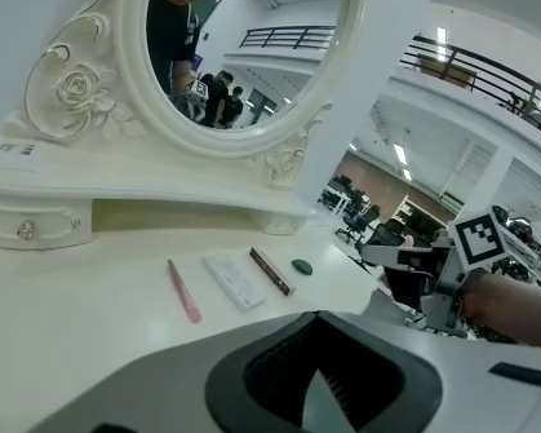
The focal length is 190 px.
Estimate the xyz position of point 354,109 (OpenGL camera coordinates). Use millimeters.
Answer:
(312, 427, -661)

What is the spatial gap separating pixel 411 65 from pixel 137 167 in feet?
12.123

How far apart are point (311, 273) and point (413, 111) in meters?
3.150

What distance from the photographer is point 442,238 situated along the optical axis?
0.185 metres

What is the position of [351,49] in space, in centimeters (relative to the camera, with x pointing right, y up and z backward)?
(21.1, 49.0, -43.3)

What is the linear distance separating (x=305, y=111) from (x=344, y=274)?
0.486 m

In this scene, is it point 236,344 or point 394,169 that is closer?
point 236,344

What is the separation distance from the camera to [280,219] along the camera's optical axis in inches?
21.18

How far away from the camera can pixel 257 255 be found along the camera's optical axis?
408 mm

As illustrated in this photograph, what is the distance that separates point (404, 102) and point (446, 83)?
63.2 centimetres

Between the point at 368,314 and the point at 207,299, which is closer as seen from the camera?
the point at 207,299

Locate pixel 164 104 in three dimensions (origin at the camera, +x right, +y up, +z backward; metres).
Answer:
(-0.190, 0.193, -0.307)

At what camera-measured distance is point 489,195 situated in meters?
1.382

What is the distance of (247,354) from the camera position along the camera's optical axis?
6.6cm

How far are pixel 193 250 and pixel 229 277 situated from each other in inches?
3.62

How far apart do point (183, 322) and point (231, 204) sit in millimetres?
236

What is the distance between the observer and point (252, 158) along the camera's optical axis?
509mm

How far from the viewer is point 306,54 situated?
3221mm

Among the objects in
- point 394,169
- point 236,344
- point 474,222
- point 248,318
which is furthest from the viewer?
point 394,169

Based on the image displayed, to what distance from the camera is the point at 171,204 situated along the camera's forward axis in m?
0.430

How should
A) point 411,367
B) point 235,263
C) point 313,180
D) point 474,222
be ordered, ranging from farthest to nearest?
point 313,180 > point 235,263 > point 474,222 > point 411,367

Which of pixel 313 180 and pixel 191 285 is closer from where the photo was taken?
pixel 191 285

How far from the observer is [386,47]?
1.740 feet
